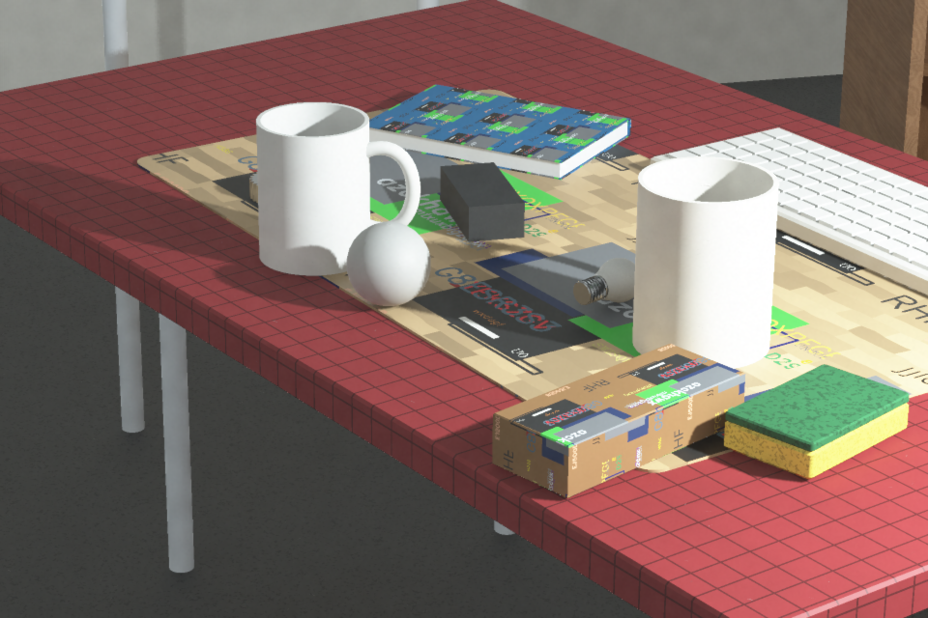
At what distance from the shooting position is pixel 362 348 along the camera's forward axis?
170.7 centimetres

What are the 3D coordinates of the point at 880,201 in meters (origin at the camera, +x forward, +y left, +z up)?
(1.916, -0.303, 0.079)

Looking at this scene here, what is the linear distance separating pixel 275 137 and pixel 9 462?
1512 mm

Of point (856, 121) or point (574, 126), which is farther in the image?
point (856, 121)

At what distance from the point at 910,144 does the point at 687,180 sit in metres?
1.011

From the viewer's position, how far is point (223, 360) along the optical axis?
11.469ft

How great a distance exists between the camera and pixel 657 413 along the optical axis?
1.540m

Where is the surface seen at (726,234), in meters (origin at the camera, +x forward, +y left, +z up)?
(1.639, -0.164, 0.047)

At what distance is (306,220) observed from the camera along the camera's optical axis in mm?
1803

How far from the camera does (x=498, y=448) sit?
153.7 cm

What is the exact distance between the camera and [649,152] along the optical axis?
2.071 m

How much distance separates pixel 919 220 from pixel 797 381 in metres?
0.325

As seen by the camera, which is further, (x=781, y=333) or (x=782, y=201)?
(x=782, y=201)

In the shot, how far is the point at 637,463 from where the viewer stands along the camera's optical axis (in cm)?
154.0

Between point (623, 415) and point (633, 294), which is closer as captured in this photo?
point (623, 415)

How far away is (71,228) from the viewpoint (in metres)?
1.911

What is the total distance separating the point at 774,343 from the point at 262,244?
0.370 meters
